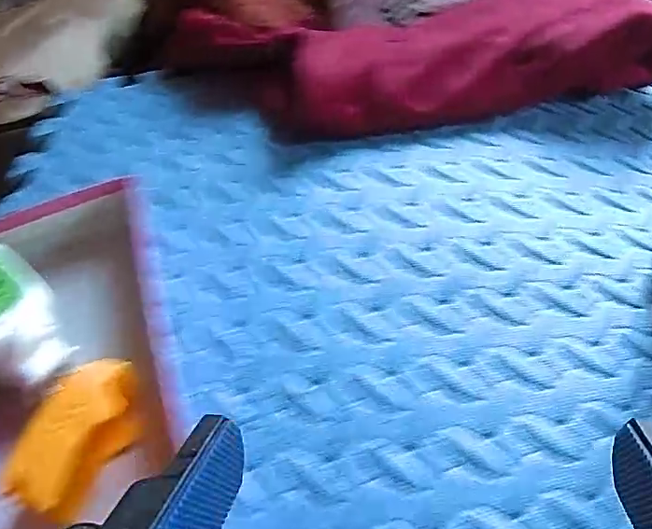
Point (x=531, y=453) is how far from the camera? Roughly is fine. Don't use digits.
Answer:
twenty centimetres
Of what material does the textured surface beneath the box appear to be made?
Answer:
Soft foam
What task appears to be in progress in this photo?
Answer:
The gripper appears to be placing items into, or picking them from, an open box.
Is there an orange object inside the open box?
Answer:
Yes, an orange object is lying inside the box.
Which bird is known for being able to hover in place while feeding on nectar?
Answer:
The hummingbird
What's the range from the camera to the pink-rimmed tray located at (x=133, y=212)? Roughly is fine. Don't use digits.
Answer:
twenty-eight centimetres
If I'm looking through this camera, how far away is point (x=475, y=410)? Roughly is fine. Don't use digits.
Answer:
twenty-two centimetres
